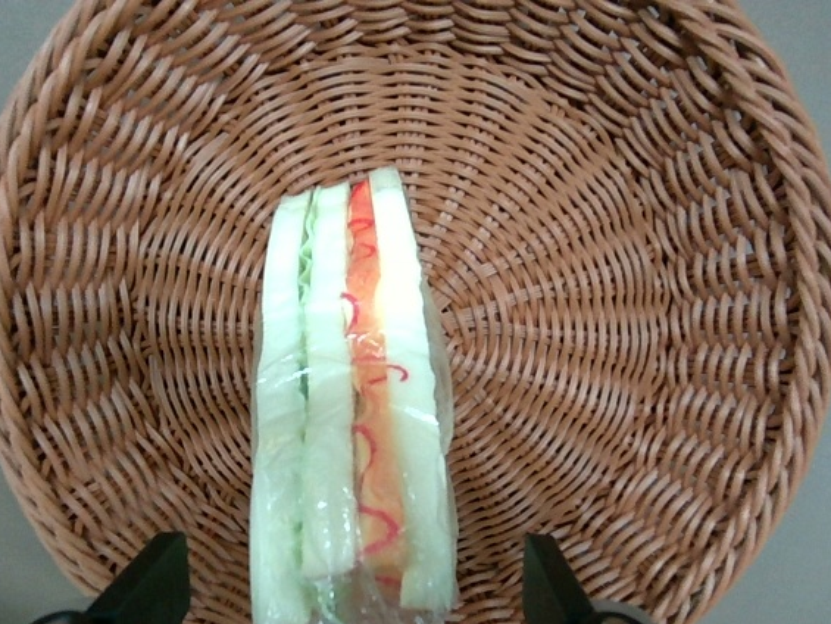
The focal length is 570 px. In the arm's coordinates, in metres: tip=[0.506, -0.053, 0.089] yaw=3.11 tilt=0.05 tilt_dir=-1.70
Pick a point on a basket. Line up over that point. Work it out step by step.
Basket: pixel (634, 295)
Spot straight below the gripper: (360, 543)
Offset right in the image ≈ 0.107 m
Offset up in the image ≈ 0.070 m
Image right, in the arm's axes = (cos(yaw), sin(yaw)) = (cos(3.11), sin(3.11)) = (-1.000, 0.032)
Image up, in the arm's axes = (-sin(yaw), cos(yaw)) = (-0.032, -1.000)
Move = offset right * image right + offset up * image up = 0.107 * (-1.000, 0.032) + 0.070 * (-0.032, -1.000) = (-0.109, -0.067) m
New position = tip + move = (0.506, -0.053) + (-0.109, -0.067) = (0.397, -0.120) m
Distance to move = sqrt((-0.109)^2 + (-0.067)^2) = 0.128 m
Already lined up (within 0.02 m)? 0.128 >= 0.02, so no
